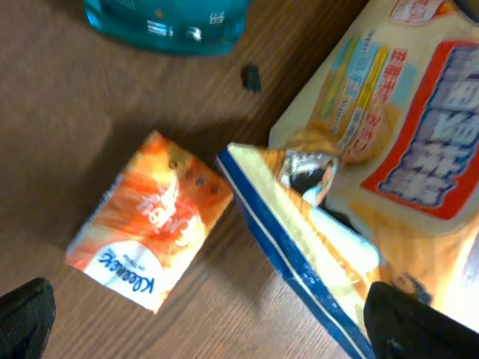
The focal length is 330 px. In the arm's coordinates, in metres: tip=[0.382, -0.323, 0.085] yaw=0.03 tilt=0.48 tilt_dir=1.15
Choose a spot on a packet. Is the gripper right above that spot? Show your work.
Packet: pixel (137, 243)
Spot straight below the gripper: (182, 255)
Error right in the picture: about -0.021 m
Error up in the picture: about 0.006 m
Picture right, in the arm's axes = (cos(yaw), sin(yaw)) = (cos(0.03), sin(0.03)) = (1.000, 0.030)
Picture up, in the arm's axes = (-sin(yaw), cos(yaw)) = (-0.030, 1.000)
Move = error right * picture right + error up * picture up = -0.021 * (1.000, 0.030) + 0.006 * (-0.030, 1.000) = (-0.021, 0.005) m
New position = tip + move = (0.382, -0.323) + (-0.021, 0.005) = (0.361, -0.318) m
Distance to move = sqrt((-0.021)^2 + 0.005^2) = 0.022 m
Lined up (within 0.02 m)? 0.022 >= 0.02, so no
